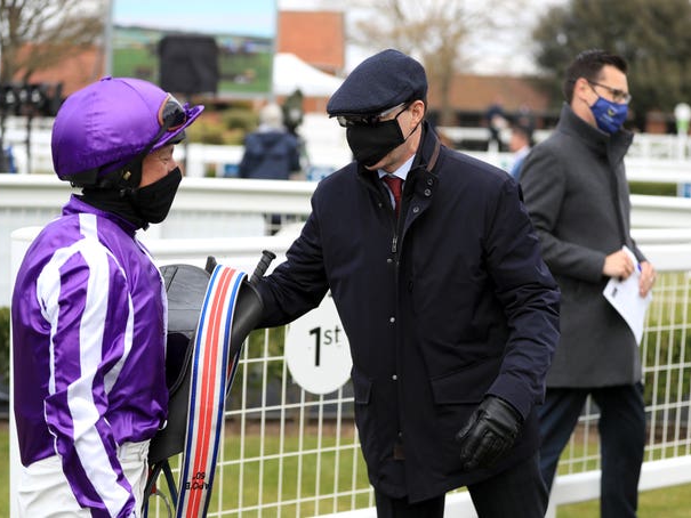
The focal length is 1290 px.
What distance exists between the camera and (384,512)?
352cm

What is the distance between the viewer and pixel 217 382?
3025 millimetres

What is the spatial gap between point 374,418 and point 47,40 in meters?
24.7

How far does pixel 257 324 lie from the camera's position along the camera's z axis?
3.38 metres

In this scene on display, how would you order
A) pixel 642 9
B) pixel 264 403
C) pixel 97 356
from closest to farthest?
1. pixel 97 356
2. pixel 264 403
3. pixel 642 9

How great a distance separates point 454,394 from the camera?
3.34 metres

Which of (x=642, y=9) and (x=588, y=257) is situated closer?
(x=588, y=257)

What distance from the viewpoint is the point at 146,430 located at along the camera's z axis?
9.33ft

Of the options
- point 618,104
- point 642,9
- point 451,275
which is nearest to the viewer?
point 451,275

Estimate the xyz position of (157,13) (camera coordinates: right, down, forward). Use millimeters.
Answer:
(-4364, -5700, 29877)

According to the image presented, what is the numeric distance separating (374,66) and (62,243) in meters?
0.98

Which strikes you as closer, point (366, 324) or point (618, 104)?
point (366, 324)

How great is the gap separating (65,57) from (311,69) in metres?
7.65

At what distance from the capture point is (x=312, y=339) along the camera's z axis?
167 inches

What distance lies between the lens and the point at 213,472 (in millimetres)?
3081

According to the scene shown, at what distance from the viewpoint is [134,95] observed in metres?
2.89

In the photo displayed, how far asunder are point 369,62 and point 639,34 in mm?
56470

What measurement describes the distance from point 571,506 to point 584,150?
5.89 ft

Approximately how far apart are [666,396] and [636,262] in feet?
2.34

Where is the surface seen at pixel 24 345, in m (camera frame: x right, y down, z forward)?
(-0.69, 0.19, 2.79)

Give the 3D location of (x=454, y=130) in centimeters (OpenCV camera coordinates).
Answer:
(345, -409, 4102)

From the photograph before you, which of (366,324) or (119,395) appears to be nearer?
(119,395)

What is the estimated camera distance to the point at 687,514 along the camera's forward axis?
5724mm
